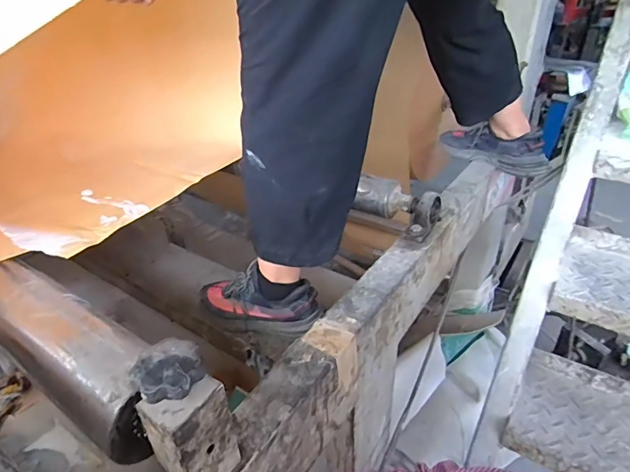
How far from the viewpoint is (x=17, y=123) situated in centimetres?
112.0

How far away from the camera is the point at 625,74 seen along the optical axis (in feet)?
2.798

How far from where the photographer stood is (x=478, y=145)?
106.4 centimetres

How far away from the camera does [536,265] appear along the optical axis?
882mm

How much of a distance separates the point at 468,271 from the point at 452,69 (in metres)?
0.711

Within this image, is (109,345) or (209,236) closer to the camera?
(109,345)

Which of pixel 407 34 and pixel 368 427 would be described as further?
pixel 407 34

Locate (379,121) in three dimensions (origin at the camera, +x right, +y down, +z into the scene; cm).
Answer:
(27.3, -48.7, 180.8)

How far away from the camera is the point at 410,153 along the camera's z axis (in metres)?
1.870

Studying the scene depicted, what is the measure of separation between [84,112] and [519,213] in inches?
63.81

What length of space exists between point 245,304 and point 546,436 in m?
0.621

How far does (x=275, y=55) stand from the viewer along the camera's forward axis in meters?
0.525

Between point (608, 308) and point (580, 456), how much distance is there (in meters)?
0.274

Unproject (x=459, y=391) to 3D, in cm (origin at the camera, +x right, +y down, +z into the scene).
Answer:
(42.3, 45.8, 125.9)

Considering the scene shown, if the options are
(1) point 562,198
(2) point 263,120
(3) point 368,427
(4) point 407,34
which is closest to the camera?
(2) point 263,120

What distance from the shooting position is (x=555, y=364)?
0.927 meters

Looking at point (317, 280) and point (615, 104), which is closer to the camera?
point (615, 104)

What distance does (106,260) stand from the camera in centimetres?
103.2

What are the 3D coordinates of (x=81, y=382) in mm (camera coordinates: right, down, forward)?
(-248, 156, 446)

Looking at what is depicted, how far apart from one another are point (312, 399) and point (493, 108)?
701mm

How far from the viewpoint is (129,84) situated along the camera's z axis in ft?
3.927

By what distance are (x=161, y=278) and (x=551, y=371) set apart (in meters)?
0.899

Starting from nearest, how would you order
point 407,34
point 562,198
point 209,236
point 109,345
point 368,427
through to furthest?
point 109,345 → point 368,427 → point 562,198 → point 407,34 → point 209,236
